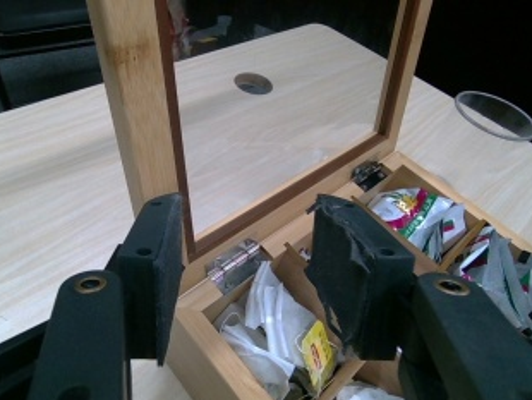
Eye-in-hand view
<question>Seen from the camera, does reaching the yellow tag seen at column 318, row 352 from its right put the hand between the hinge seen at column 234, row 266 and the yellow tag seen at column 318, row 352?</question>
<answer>No</answer>
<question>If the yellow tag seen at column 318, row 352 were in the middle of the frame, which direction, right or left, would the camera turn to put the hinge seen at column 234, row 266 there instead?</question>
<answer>Left</answer>
